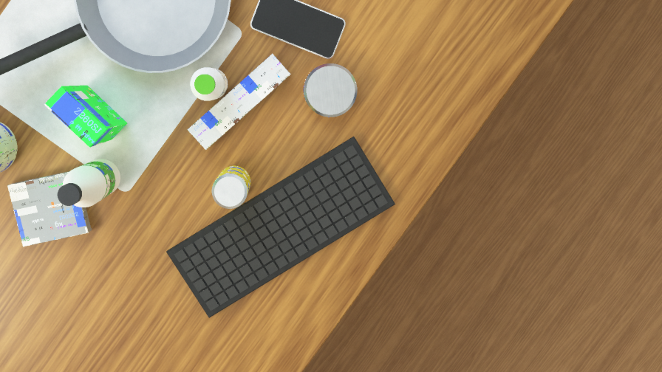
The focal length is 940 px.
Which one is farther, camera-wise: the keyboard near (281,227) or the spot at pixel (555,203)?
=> spot at pixel (555,203)
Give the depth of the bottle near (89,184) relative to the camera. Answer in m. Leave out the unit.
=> 1.34
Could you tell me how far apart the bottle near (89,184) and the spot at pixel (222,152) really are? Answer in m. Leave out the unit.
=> 0.25
